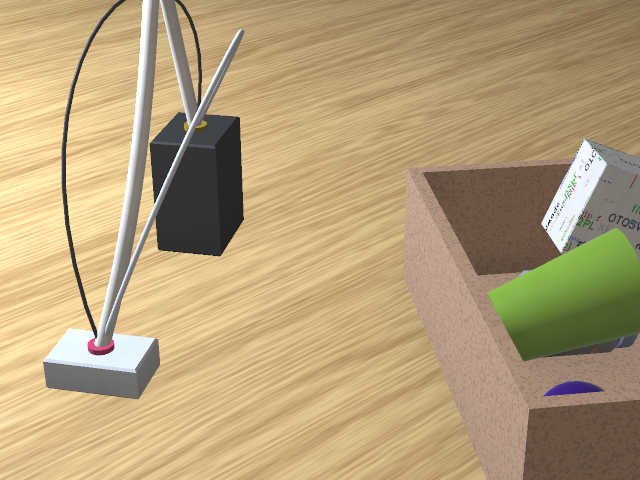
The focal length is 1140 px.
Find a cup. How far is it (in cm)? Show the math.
Position in the image: (573, 299)
Opposite edges: (553, 259), (596, 343)
Size in pixels = √((596 − 553)² + (343 − 259)²) = 94 px
Physical size ≈ 7.1 cm
Depth = focal length × physical size ÷ size in pixels = 1140 × 7.1 ÷ 94 = 86.1 cm
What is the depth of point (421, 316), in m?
1.072
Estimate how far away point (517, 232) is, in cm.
113.0
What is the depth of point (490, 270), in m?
1.146
